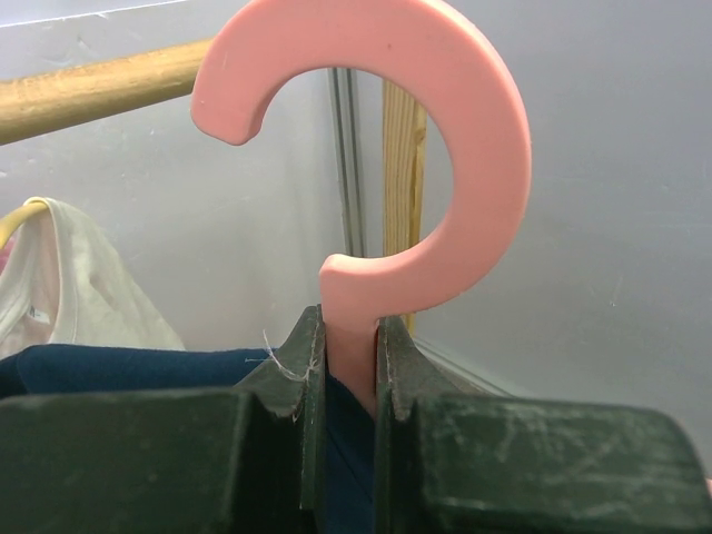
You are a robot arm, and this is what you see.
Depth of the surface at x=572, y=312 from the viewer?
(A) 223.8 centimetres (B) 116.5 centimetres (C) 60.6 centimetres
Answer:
C
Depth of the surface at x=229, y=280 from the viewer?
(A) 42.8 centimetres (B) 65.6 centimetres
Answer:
B
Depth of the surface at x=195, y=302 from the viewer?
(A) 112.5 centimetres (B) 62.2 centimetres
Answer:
B
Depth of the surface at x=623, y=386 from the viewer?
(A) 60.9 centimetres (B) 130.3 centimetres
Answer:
A
